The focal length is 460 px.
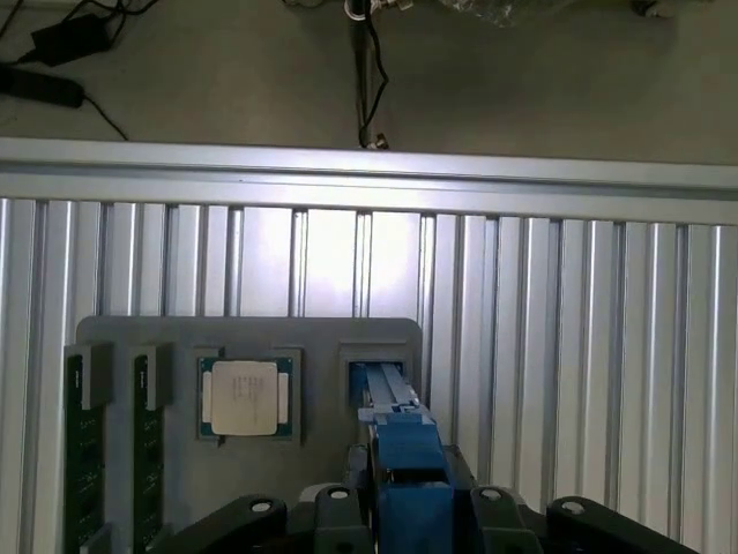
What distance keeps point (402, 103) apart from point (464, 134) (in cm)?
17.2

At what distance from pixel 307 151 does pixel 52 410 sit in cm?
22.0

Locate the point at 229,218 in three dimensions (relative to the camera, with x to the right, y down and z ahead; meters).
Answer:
(-0.086, -0.036, 0.278)

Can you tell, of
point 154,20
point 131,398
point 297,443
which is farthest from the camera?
point 154,20

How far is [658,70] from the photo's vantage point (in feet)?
3.779

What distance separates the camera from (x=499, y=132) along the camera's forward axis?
1.127m

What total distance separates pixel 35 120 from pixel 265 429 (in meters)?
1.227

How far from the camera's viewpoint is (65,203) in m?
0.275

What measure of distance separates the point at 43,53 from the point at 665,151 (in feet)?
5.093

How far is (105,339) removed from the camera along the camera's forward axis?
266 mm

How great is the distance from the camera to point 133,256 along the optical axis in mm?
275

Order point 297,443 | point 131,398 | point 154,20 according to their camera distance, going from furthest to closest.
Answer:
point 154,20, point 297,443, point 131,398

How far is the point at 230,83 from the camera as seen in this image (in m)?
1.120

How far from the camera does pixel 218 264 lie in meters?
0.276

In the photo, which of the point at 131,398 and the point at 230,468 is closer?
the point at 131,398

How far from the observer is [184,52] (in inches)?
44.05

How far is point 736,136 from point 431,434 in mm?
1440

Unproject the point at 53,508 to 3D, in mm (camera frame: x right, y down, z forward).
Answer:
(-190, 139, 269)

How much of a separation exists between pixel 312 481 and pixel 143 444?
98mm

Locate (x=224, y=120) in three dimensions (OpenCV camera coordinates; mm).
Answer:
(-355, -385, 1115)

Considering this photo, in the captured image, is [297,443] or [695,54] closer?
[297,443]

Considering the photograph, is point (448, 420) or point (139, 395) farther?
point (448, 420)

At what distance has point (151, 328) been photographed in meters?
0.268
